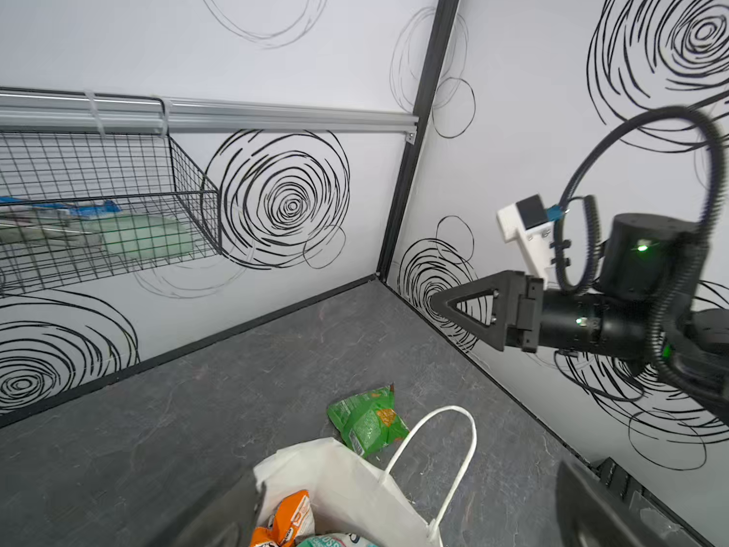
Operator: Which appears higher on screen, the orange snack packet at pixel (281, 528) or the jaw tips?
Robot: The jaw tips.
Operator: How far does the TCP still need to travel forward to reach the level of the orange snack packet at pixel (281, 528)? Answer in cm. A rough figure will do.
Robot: About 16 centimeters.
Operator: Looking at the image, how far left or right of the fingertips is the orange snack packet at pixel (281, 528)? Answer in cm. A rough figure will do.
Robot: 15 centimeters to the left.
